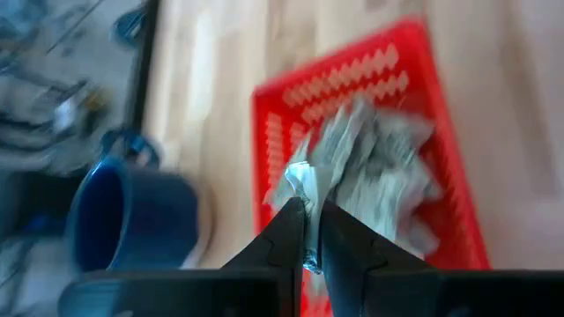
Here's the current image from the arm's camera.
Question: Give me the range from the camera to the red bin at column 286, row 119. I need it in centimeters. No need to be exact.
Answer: 21 centimeters.

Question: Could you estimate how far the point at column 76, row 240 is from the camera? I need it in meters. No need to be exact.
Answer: 0.25 meters.

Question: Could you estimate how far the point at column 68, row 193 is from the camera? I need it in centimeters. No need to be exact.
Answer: 217 centimeters.

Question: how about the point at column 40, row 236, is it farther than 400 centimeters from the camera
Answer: No.

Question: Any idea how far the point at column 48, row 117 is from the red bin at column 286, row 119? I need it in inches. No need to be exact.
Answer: 137 inches.

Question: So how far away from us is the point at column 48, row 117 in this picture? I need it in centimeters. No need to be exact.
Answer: 276 centimeters.

